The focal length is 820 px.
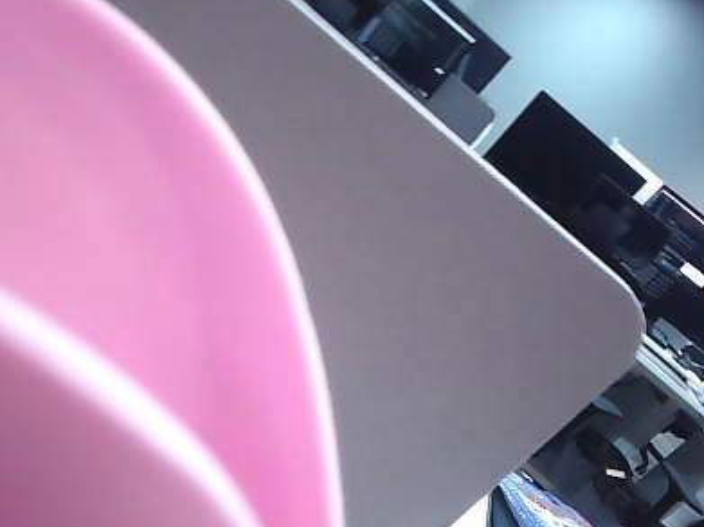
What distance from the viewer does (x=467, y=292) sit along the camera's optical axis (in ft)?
1.55

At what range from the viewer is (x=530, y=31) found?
18.685ft

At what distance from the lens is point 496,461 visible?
1.610 ft

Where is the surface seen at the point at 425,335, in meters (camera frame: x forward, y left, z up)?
(0.481, -0.043, -0.042)

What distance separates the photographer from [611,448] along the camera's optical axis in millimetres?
3536

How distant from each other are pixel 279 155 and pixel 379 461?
0.642 feet

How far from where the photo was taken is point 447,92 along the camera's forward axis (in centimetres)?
400.1

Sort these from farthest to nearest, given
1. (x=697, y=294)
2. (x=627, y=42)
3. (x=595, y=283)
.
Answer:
1. (x=627, y=42)
2. (x=697, y=294)
3. (x=595, y=283)

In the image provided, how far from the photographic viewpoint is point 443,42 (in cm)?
386.8

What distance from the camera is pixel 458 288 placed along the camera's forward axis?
18.57 inches

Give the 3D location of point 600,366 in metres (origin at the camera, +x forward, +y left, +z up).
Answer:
(0.468, -0.139, -0.058)

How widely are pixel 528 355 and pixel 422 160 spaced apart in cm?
12.6

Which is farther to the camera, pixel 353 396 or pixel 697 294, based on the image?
pixel 697 294

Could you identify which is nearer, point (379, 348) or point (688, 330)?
point (379, 348)

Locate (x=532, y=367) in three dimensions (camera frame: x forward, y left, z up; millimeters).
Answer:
(475, -103, -60)

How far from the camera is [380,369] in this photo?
48.9 cm

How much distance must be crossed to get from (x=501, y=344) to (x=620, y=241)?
7.231 feet

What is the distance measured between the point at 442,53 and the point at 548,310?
356.5cm

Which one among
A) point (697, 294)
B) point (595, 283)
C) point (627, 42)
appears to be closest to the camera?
point (595, 283)

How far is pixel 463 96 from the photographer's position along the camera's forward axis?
4.03m

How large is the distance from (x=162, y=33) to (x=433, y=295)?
21.4 centimetres

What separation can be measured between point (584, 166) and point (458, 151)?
127.21 inches

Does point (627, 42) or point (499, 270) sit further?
point (627, 42)
